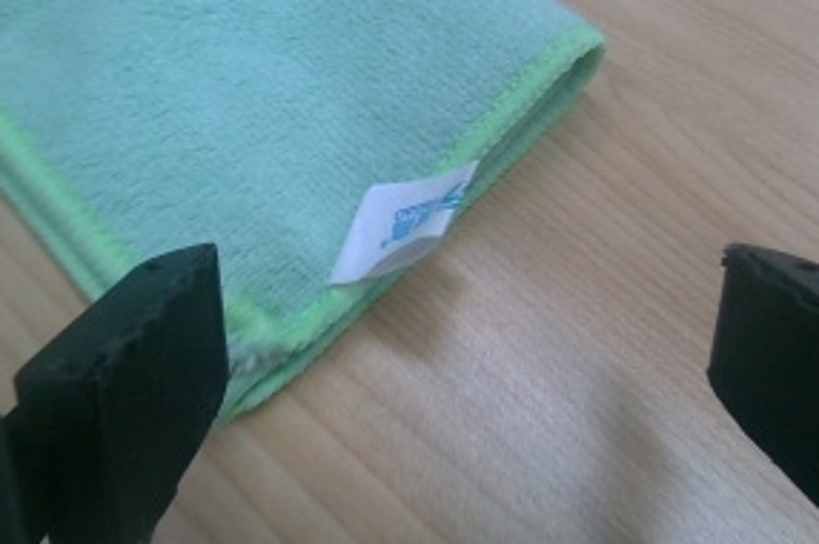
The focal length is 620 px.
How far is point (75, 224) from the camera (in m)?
0.13
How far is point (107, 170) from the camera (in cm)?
13.6
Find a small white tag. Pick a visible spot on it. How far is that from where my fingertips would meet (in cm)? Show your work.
Where the fingertips would meet: at (463, 276), depth: about 11.2 cm
Small white tag: at (405, 213), depth: about 12.1 cm
Forward = object depth - fingertip depth = 12.1 - 11.2 = 0.9 cm
Right of the fingertips: about -1.1 cm
Down from the fingertips: about -1.2 cm
Distance = sqrt(forward^2 + right^2 + down^2) = sqrt(0.9^2 + (-1.1)^2 + (-1.2)^2) = 1.9 cm
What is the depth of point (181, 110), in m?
0.14
